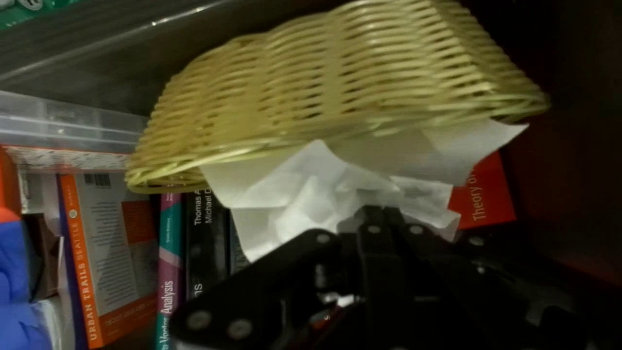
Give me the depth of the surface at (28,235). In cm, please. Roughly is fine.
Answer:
29
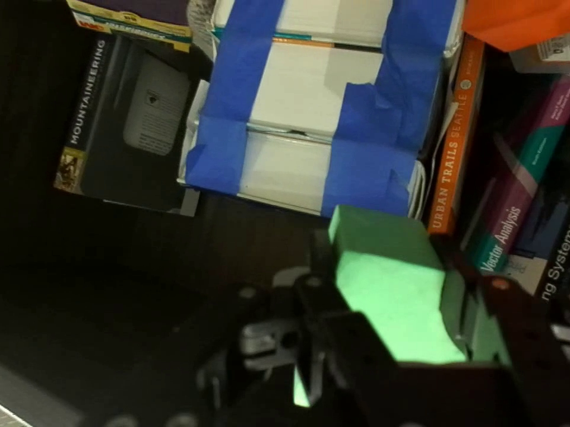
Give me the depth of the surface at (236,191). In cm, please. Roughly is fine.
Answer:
37
